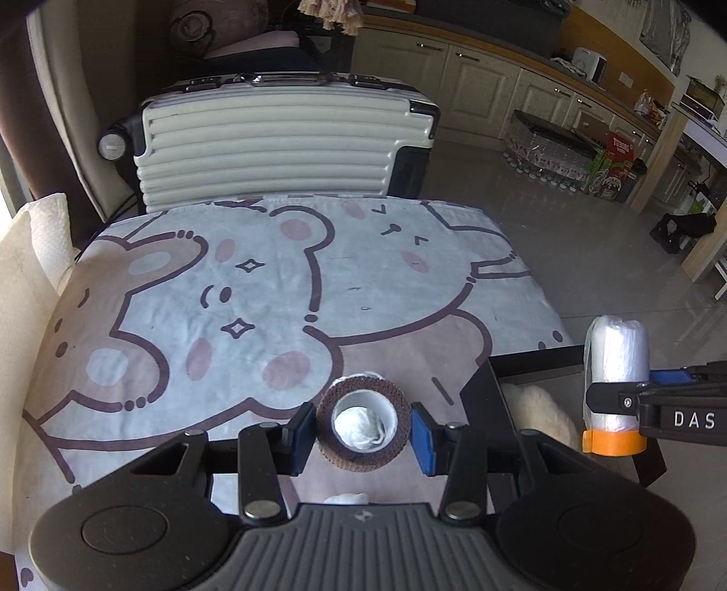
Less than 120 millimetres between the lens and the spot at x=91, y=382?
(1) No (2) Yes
(1)
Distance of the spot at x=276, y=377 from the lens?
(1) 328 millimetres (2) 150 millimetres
(1)
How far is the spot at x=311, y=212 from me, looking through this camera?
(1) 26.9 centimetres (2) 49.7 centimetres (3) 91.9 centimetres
(2)
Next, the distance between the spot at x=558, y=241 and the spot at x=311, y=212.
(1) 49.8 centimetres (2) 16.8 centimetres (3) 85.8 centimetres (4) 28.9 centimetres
(3)
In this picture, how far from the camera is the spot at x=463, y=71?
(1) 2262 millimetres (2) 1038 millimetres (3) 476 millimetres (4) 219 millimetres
(2)
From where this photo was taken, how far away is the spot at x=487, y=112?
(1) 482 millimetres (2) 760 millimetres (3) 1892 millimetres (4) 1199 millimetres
(4)
